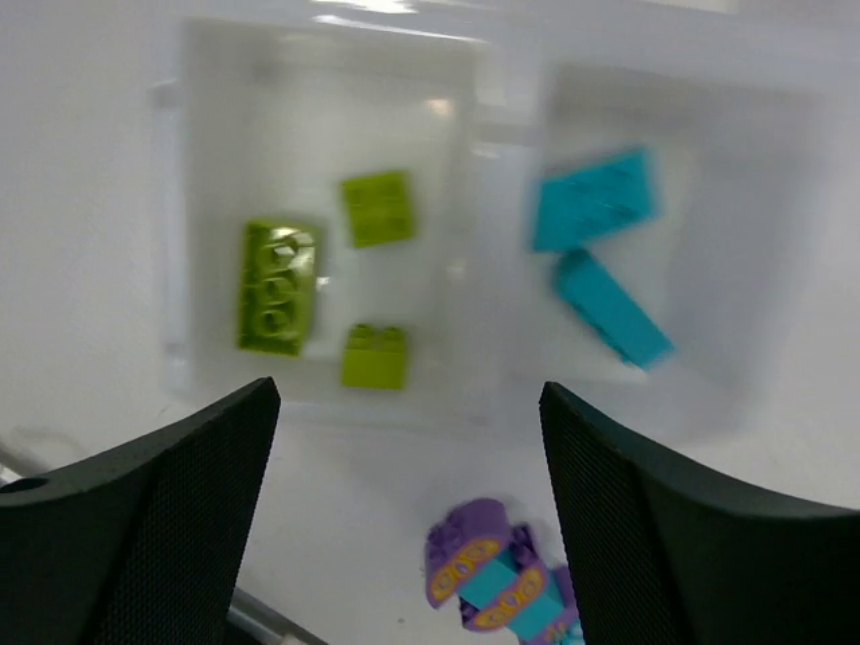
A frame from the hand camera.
If I tell the robot to shift its gripper leftward in the camera frame, will that help it reach the turquoise brick at column 497, row 574?
no
If a rail moved the gripper sideways until it reached the turquoise brick at column 497, row 574, would it carry the gripper right or left in the camera image?
right
